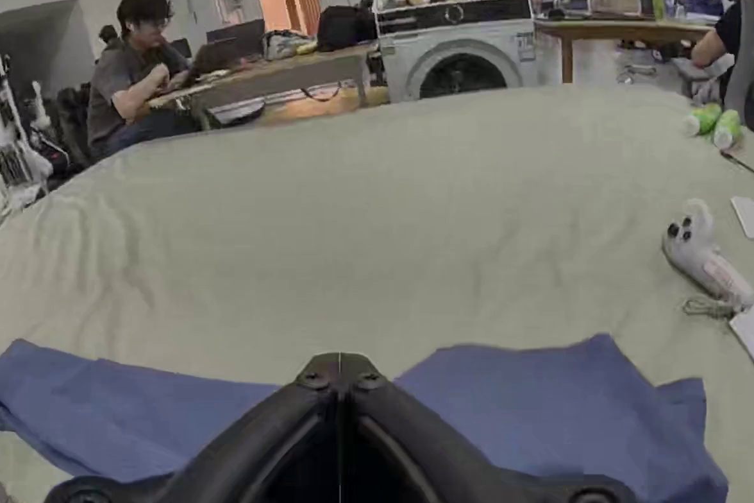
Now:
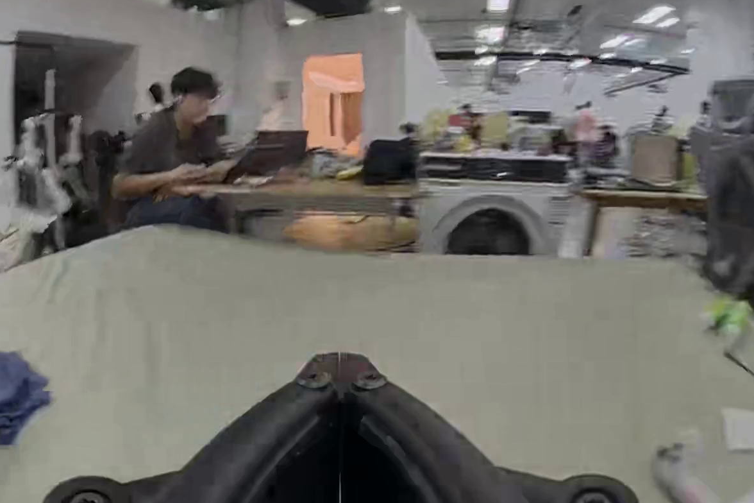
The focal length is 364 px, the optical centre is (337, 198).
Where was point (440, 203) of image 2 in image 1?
[404, 56]
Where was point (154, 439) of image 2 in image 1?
[135, 308]
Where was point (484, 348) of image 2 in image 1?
[459, 161]
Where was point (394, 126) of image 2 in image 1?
hidden
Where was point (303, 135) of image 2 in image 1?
[257, 25]
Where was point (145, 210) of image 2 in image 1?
[117, 138]
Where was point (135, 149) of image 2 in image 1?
[97, 87]
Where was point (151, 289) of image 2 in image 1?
[129, 194]
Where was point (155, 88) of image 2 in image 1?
[106, 31]
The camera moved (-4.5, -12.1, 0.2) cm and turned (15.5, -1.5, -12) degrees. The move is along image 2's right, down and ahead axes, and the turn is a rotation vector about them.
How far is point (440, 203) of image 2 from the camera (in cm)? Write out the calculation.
Same point in image 1: (404, 56)
Lens distortion: too large to triangulate
Depth ~ 137.8 cm
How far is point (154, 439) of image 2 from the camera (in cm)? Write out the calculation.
Same point in image 1: (135, 308)
Lens distortion: too large to triangulate
Depth ~ 36.1 cm
